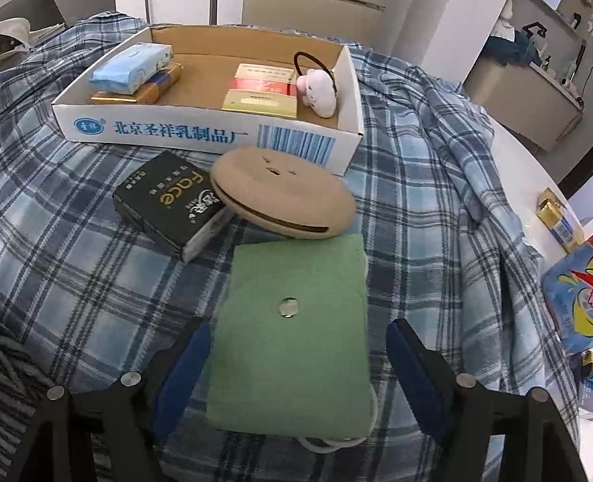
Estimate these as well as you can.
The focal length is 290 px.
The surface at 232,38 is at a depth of two hundred sixty-one millimetres.
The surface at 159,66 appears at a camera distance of two hundred five millimetres.
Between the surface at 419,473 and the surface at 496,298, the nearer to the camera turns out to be the surface at 419,473.
